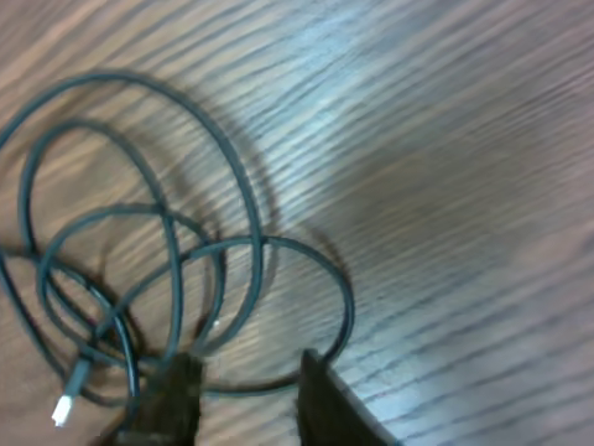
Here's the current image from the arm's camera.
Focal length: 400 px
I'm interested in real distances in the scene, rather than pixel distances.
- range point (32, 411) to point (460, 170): 23.3cm
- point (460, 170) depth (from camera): 14.6cm
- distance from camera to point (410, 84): 14.3cm
